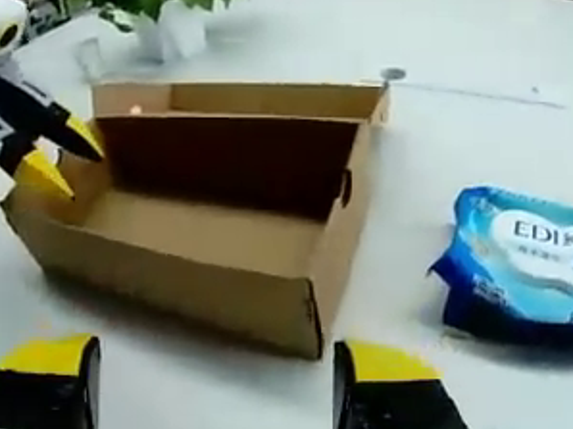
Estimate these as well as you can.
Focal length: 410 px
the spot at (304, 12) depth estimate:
87.7cm
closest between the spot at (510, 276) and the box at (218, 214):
the spot at (510, 276)
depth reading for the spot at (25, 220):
28.7cm
